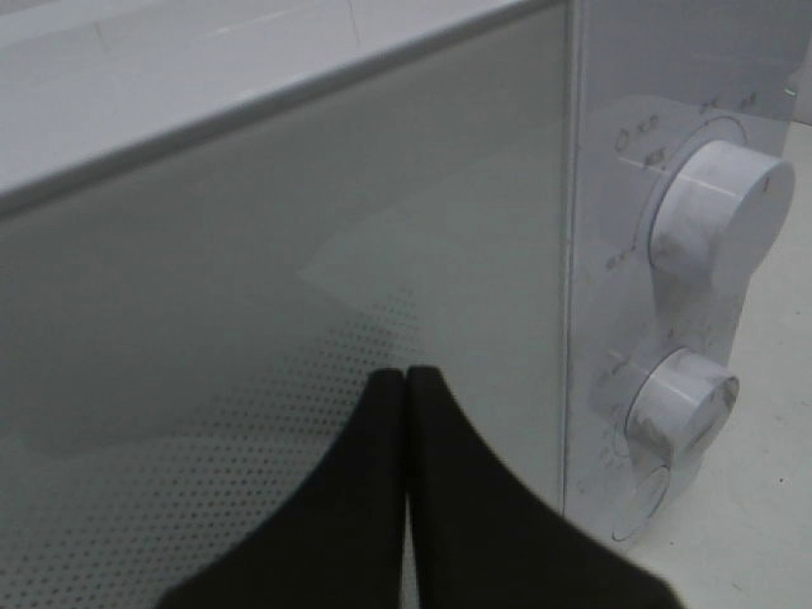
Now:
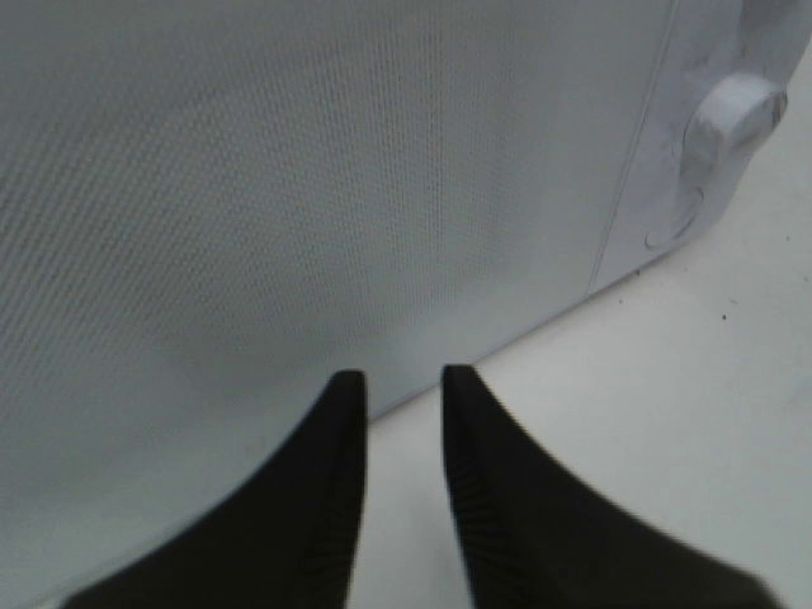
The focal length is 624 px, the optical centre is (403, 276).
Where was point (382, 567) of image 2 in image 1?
out of view
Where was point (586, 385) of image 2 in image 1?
out of view
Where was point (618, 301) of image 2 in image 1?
hidden
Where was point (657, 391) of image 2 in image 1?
out of view
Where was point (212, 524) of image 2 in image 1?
on the gripper
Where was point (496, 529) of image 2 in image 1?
on the gripper
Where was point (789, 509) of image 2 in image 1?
out of view
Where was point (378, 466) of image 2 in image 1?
out of view
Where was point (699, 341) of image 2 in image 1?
out of view
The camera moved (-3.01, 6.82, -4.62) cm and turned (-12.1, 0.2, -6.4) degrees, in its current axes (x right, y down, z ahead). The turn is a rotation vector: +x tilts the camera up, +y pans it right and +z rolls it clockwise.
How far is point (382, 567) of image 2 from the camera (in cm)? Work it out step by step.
Match in image 1: out of view, so can't triangulate
Depth by eye ≈ 25.1 cm
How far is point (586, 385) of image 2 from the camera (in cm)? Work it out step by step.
Match in image 1: out of view, so can't triangulate
Depth by eye ≈ 30.0 cm
